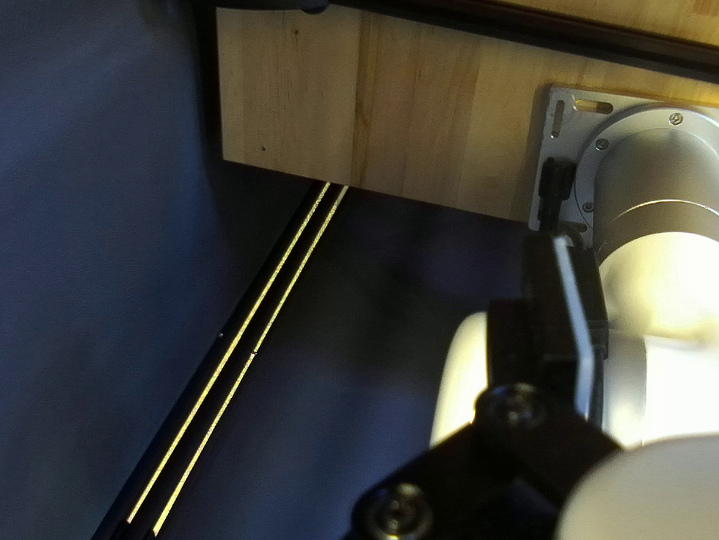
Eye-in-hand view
Q1. How far into the scene is the spot at pixel (x=22, y=34), counting from the camera (centimetres)? Format: JSON
A1. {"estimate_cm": 43.7}

Q2. What distance separates the spot at pixel (x=632, y=411) from the camera (centimetres)? Format: JSON
A2. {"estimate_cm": 33.0}

Q3. Please tell me the depth of the spot at pixel (x=408, y=95) as seen from the camera. Give it in centimetres. Format: JSON
A3. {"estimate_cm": 58.5}

Q4. Tell me how far into the scene the spot at pixel (x=485, y=483) sits, measured from the camera. Give it in centimetres. Format: JSON
A4. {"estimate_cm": 9.7}

Q5. I need to know: is the spot at pixel (x=414, y=374) over 40cm from the camera? Format: JSON
A5. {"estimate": true}

